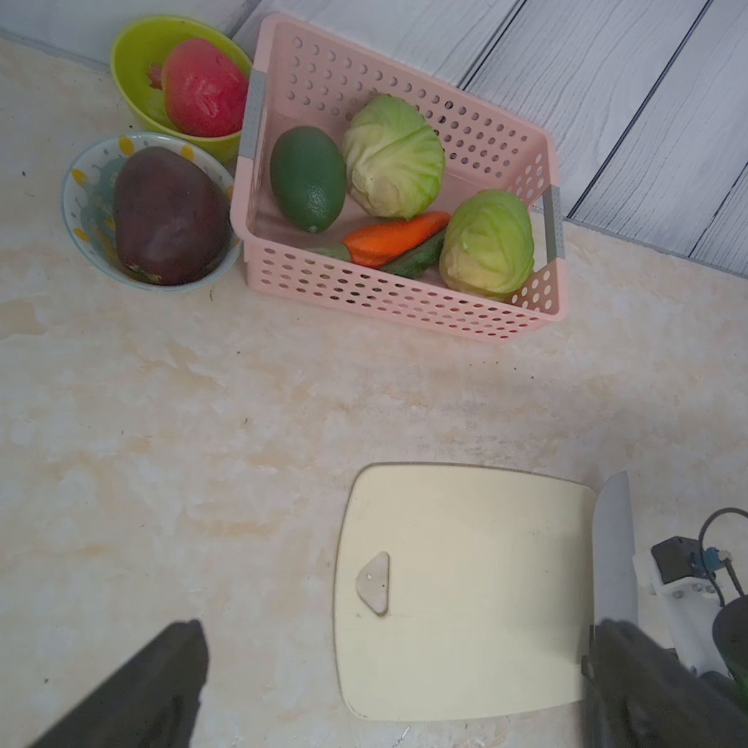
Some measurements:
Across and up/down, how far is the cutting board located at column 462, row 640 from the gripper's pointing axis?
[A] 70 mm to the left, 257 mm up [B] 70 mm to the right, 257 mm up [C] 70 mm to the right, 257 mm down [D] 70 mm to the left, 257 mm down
[C] 70 mm to the right, 257 mm down
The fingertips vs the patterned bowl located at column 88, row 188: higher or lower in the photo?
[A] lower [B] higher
[A] lower
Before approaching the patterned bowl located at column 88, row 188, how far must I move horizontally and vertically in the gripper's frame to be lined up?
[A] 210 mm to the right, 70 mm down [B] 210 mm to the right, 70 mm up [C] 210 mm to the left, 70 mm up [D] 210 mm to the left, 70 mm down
[C] 210 mm to the left, 70 mm up
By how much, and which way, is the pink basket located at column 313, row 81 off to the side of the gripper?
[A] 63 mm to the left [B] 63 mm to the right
[A] 63 mm to the left
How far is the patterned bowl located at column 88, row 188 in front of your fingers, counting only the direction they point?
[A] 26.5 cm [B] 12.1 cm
[A] 26.5 cm
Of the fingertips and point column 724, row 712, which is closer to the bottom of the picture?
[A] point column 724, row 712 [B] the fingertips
[A] point column 724, row 712
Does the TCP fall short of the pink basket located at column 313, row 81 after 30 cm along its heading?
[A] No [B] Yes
[B] Yes
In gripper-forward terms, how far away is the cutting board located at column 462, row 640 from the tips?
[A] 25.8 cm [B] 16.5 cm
[B] 16.5 cm
